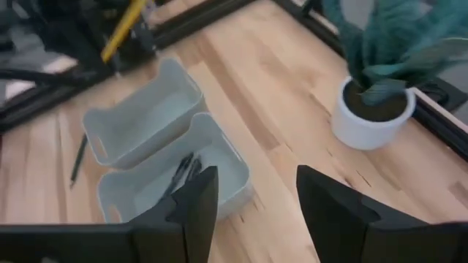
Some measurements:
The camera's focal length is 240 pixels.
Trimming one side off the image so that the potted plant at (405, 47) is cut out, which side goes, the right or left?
Right.
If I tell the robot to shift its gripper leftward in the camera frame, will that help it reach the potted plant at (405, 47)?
No.
